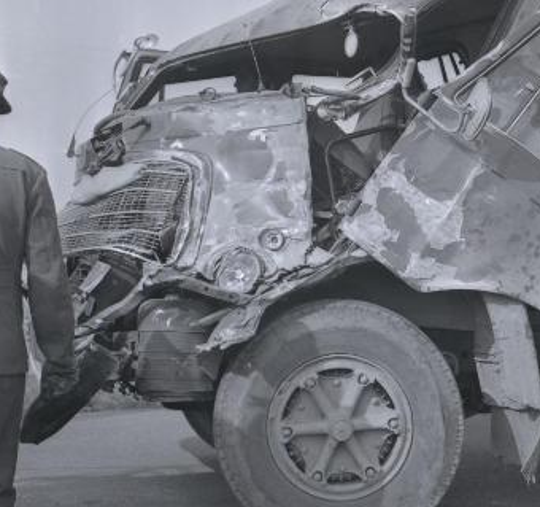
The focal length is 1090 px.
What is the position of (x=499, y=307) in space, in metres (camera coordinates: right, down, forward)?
(0.99, 0.23, 4.70)

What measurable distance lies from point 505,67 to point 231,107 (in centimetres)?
132

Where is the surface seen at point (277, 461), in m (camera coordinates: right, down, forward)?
(0.03, 0.88, 4.67)

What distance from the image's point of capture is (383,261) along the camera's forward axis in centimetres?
464

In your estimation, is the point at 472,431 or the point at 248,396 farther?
the point at 472,431

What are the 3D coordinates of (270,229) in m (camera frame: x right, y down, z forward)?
(0.00, -0.11, 4.92)

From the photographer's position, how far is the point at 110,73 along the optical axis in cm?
547

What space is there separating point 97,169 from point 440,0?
6.17ft

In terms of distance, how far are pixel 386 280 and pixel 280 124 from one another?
3.01 ft

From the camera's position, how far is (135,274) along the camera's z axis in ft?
16.9

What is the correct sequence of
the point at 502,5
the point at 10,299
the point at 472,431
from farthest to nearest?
the point at 472,431 → the point at 502,5 → the point at 10,299

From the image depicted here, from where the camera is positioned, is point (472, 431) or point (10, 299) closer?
point (10, 299)

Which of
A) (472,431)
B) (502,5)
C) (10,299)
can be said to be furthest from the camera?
(472,431)

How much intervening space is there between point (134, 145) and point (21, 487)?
174 centimetres

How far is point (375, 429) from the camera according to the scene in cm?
469

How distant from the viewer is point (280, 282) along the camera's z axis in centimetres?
476

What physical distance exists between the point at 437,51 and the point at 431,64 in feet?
0.30

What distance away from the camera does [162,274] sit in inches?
189

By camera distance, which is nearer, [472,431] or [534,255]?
[534,255]

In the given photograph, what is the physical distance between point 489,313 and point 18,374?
198cm

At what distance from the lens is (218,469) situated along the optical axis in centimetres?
604

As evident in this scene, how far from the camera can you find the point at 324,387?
472 cm

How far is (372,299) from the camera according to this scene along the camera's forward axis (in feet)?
16.0
